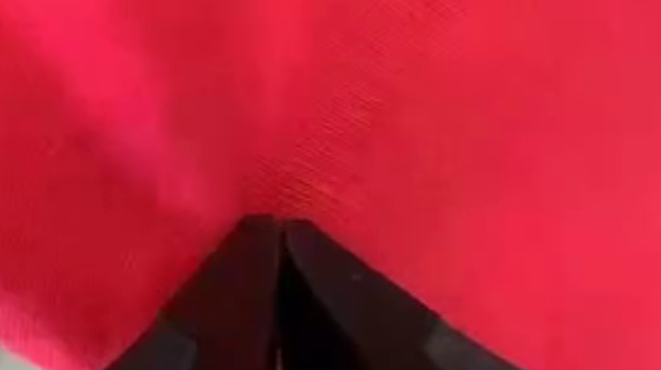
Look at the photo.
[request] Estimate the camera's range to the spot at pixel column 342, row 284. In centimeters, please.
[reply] Approximately 8.5 centimeters.
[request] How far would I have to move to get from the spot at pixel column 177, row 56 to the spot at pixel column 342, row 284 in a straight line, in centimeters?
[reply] Approximately 4.1 centimeters.
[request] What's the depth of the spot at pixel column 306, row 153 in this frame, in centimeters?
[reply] Approximately 11.3 centimeters.
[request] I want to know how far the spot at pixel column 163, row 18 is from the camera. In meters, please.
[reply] Approximately 0.104 meters.
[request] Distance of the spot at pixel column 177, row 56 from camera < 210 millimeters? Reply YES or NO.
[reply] YES.
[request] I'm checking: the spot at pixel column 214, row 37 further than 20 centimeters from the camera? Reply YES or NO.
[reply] NO.
